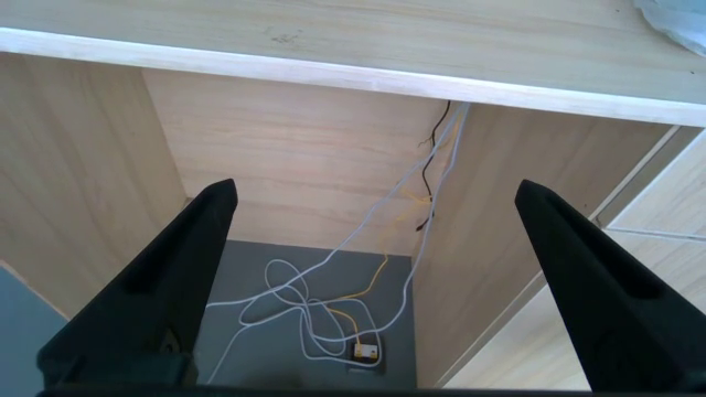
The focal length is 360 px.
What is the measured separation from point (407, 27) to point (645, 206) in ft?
0.97

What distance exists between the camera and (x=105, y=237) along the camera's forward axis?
71.3 centimetres

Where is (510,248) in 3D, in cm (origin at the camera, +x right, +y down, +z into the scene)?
(24.4, 6.8, 60.3)

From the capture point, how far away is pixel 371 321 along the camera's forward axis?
1.15 meters

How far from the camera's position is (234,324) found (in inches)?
43.81

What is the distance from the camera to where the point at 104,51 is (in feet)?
0.74

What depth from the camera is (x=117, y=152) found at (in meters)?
0.73

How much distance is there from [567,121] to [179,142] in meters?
0.85

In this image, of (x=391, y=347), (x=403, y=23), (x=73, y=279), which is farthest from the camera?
(x=391, y=347)

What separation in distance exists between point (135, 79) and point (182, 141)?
0.19 metres

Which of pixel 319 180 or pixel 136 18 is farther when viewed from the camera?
pixel 319 180

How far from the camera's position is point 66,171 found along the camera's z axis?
1.946 feet

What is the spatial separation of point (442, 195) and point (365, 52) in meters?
0.77

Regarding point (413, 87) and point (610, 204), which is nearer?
point (413, 87)

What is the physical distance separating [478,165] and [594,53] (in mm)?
469

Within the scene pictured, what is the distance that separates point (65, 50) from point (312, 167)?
2.533 ft

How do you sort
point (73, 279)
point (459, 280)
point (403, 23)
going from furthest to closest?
point (459, 280)
point (73, 279)
point (403, 23)

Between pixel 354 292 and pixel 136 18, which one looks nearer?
pixel 136 18

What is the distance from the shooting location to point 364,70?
0.23 meters

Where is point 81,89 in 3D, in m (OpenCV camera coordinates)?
(-0.457, -0.192, 0.617)

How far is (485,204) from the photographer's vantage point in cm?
71.0

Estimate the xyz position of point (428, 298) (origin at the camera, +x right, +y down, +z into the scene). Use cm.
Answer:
(19.6, 25.4, 103.6)

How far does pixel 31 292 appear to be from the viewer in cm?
57.6
